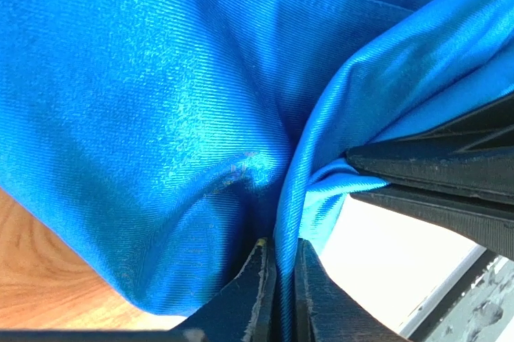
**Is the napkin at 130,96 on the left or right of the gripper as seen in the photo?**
left

